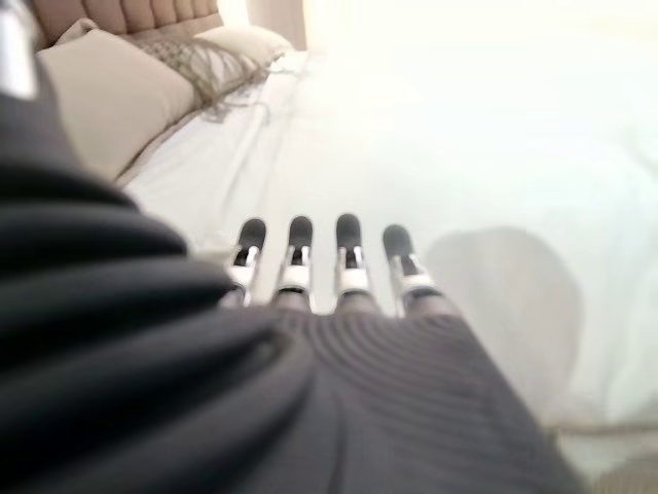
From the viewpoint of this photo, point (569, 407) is 10 in away.
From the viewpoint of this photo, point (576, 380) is 10 in away.
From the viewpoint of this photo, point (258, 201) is 20 in away.
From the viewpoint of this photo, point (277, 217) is 18 in away.
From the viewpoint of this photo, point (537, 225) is 13 in away.
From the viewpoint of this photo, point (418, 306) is 3 in away.
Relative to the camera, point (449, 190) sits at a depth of 15 in.
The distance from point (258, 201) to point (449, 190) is 11 in.
